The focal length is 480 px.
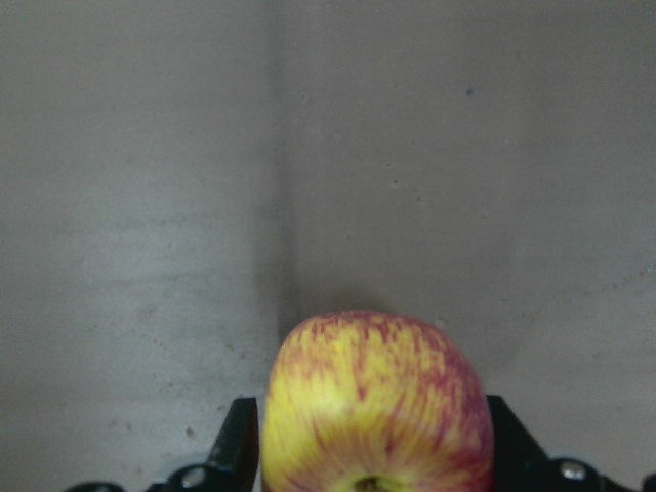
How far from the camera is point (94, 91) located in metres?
0.156

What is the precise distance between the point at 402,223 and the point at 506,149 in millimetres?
42

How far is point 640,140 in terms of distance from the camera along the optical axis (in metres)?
0.155

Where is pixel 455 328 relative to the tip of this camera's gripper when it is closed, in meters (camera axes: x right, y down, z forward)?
(0.032, -0.030, 0.006)

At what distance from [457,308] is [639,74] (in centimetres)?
9.5

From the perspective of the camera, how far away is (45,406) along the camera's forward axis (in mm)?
174

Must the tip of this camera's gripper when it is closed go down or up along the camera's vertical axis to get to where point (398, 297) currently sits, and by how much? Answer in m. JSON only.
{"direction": "up", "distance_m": 0.040}

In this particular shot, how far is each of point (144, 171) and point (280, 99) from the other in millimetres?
52

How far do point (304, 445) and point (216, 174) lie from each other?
0.091 meters

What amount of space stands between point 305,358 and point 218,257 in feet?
0.191

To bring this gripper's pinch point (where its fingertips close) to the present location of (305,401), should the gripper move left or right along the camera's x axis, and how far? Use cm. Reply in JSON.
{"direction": "left", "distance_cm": 1.8}

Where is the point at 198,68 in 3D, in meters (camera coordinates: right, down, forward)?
(-0.042, -0.058, 0.154)

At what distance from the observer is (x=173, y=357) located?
0.170 metres

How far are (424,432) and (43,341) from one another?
0.456ft

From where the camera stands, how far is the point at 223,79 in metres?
0.154

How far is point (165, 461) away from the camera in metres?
0.176

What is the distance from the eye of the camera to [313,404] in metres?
0.112

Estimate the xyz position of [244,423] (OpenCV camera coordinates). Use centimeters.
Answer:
(-2.4, 5.0, 13.5)

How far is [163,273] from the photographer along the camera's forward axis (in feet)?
0.542

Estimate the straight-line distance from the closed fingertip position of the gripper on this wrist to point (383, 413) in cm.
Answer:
5.5

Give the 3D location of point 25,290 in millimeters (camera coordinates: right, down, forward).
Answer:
(-108, 15, 168)

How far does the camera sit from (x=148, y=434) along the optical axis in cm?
17.5
